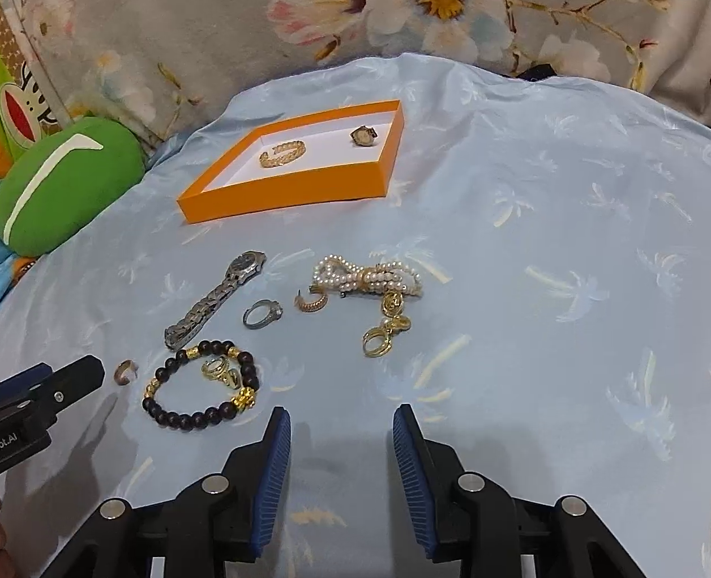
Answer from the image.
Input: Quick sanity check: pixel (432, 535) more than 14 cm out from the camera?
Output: no
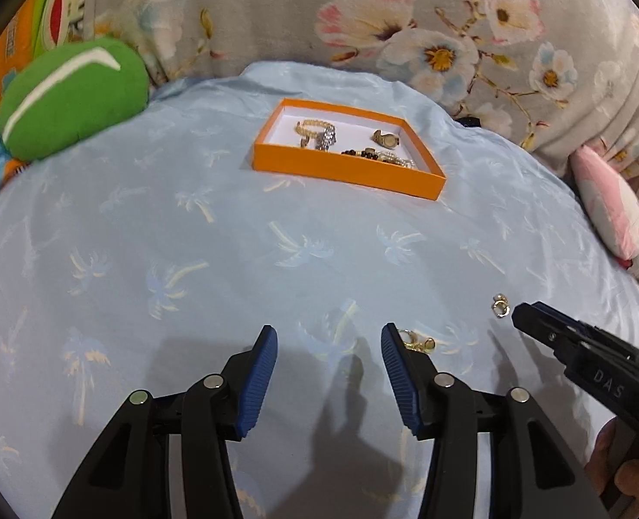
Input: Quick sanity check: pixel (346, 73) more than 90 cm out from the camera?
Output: no
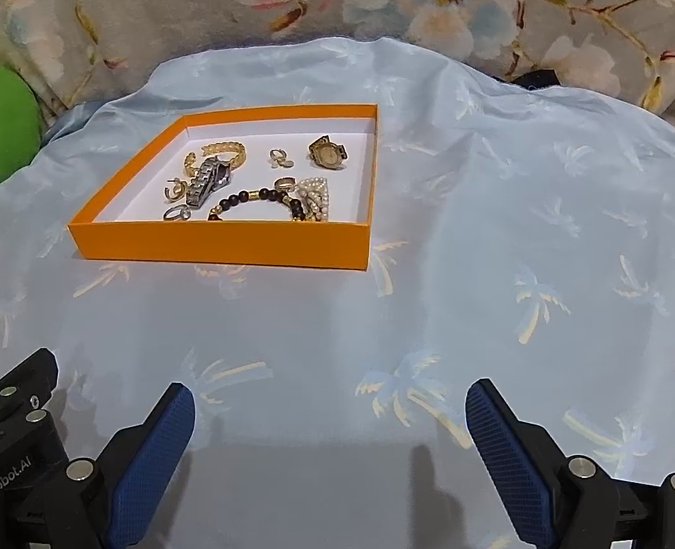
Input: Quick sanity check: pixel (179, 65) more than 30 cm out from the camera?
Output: yes
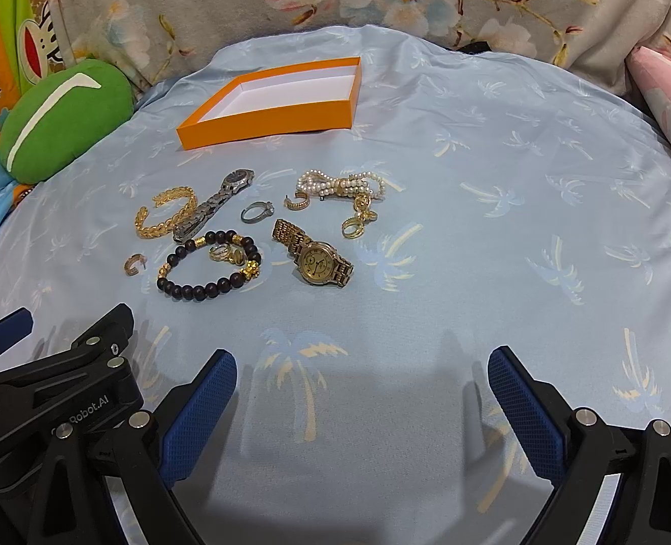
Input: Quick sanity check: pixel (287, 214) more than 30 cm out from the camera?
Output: no
